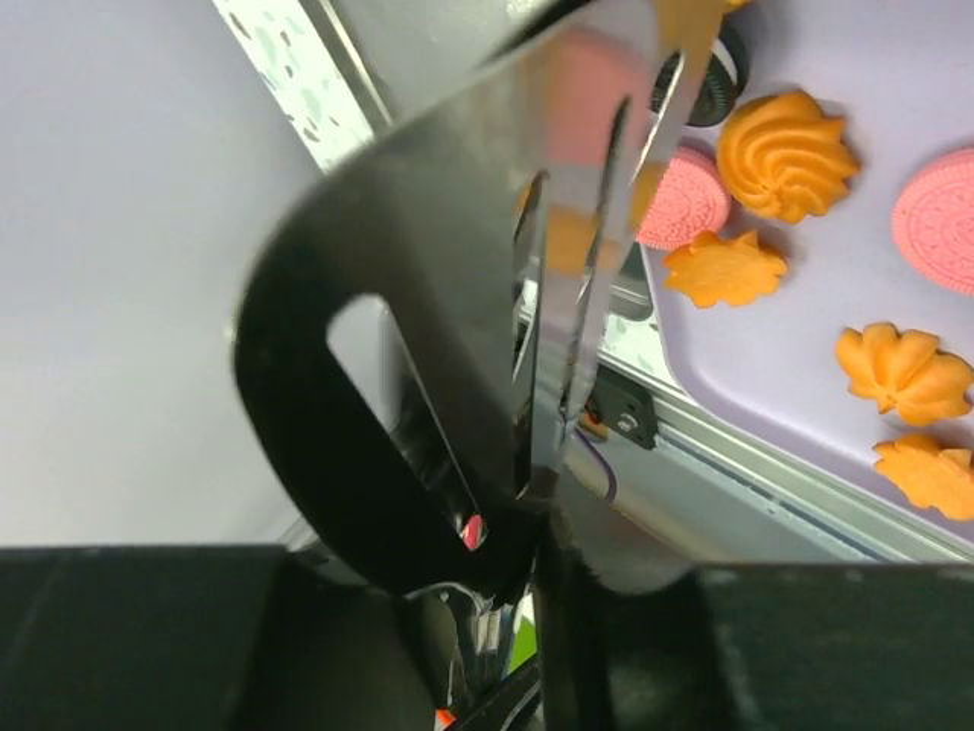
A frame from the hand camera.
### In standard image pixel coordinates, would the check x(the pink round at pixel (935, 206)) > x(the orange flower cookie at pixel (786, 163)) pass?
Yes

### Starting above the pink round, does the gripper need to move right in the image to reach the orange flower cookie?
No

